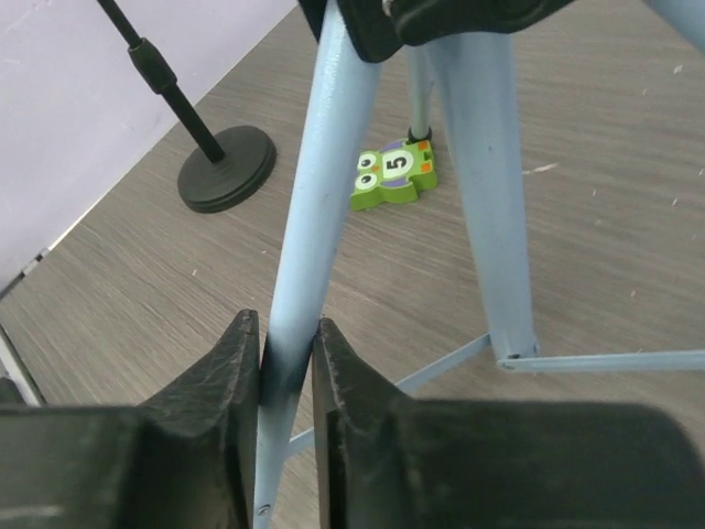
From the tips of the fingers, how far forward along the approach axis is the tripod leg at <346, 77>? 0.5 cm
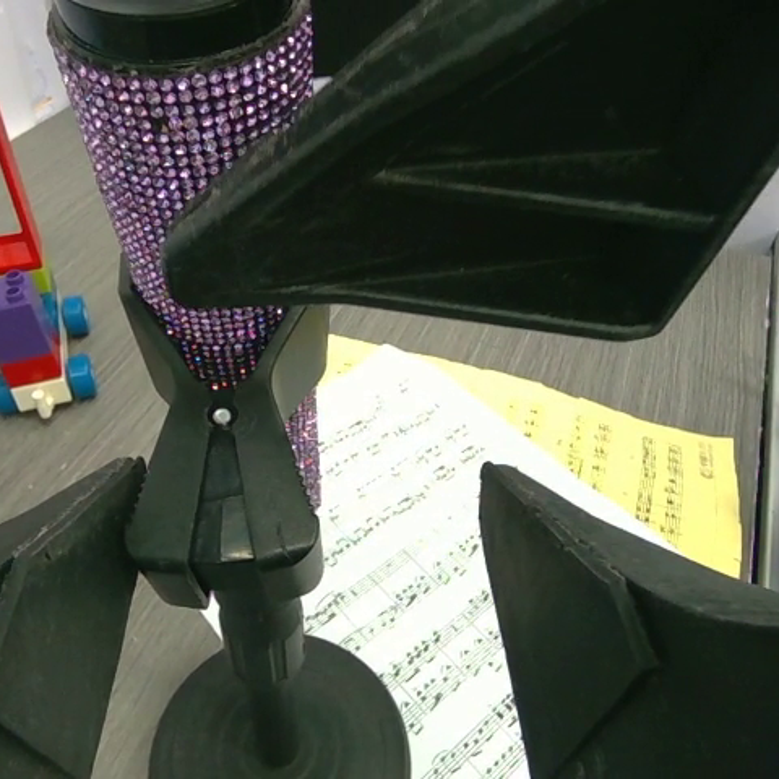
From the tips of the fingers, how far forward along the approach axis is the mic? 1.4 cm
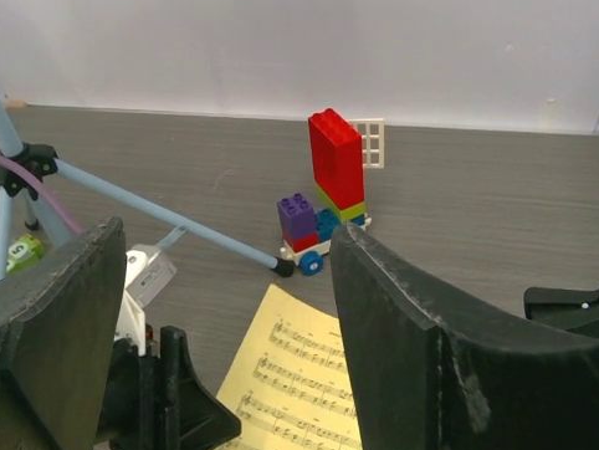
From the tips of the fingers, how far forward along the approach axis is the yellow sheet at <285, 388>? 9.0 cm
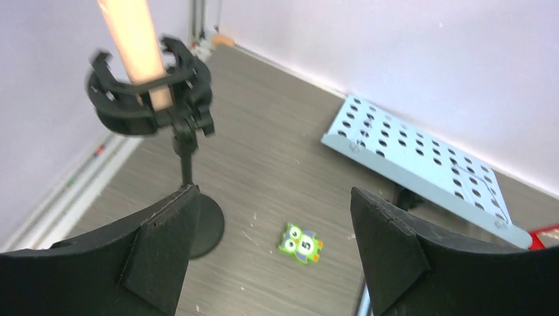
From the tips of the fingers, how far forward along the approach axis is the green owl block? 11.4 cm
